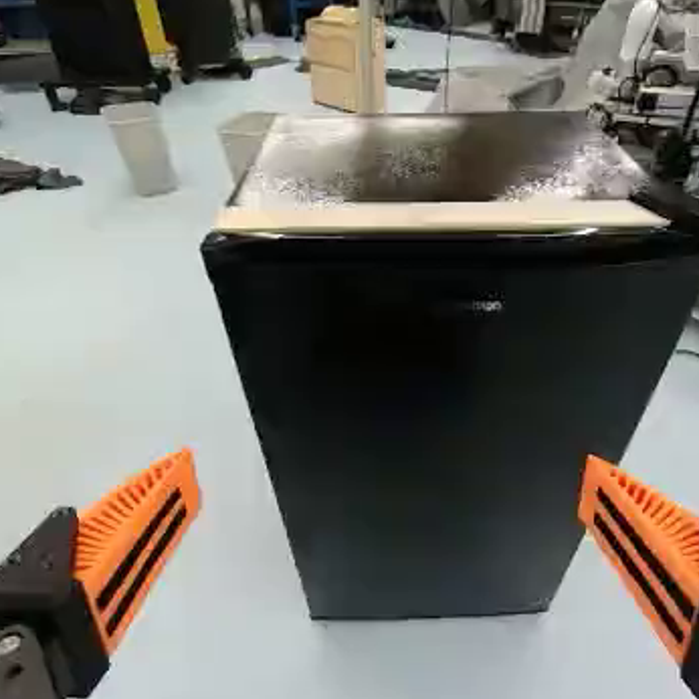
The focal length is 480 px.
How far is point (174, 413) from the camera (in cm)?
139.1
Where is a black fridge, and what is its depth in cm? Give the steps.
Position in the image: (437, 403)
Endpoints: (236, 367), (666, 363)
Apparent size = √((666 - 236)² + (367 - 363)²) = 430 px
Physical size ≈ 46.4 cm
Distance from the camera = focal length · physical size / apparent size = 480 · 46.4 / 430 = 51.8 cm
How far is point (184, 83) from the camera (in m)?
4.800
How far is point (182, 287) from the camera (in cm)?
191.1
